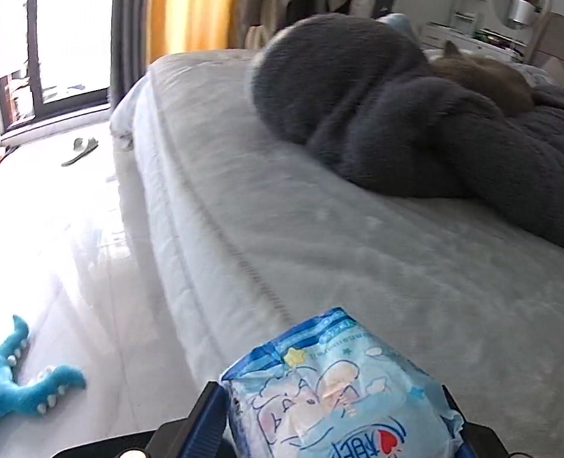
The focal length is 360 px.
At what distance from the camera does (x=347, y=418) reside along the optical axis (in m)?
0.079

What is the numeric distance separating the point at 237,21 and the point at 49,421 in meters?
1.826

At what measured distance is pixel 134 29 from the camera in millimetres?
1445

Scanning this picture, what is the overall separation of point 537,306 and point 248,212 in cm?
25.1

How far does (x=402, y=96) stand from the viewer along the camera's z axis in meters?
0.302

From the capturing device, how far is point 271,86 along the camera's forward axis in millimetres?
372

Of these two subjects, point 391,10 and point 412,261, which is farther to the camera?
point 391,10

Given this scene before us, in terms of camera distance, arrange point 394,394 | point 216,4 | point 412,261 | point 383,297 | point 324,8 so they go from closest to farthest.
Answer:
point 394,394
point 383,297
point 412,261
point 216,4
point 324,8

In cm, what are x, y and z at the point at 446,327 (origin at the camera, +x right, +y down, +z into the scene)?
(10.0, 5.8, 19.7)

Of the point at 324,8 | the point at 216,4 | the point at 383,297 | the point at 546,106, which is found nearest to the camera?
the point at 383,297

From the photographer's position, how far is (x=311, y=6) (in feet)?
5.140

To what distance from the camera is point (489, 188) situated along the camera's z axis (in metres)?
0.331

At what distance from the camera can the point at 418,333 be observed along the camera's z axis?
19.3cm

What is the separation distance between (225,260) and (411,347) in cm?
14.7

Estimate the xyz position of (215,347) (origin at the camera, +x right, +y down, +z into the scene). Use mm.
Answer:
(-54, 91, 270)

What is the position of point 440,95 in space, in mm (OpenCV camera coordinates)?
(140, -130, 295)

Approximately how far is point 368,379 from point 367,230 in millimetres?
198

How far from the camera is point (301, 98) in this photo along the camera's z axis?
36.4 cm

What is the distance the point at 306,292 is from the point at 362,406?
14.5cm

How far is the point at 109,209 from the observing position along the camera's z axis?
108.8 centimetres

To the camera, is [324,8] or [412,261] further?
[324,8]
